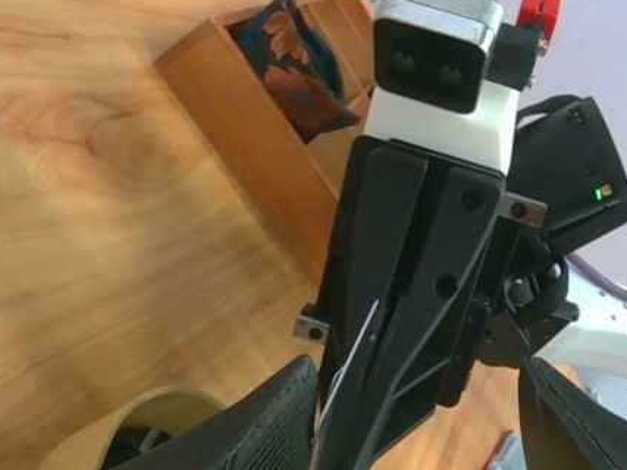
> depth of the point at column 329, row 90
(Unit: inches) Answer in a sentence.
The point at column 329, row 90 sits about 15.1 in away.
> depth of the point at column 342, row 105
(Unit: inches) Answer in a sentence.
The point at column 342, row 105 sits about 15.2 in away.
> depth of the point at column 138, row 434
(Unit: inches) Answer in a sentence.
The point at column 138, row 434 sits about 9.3 in away.
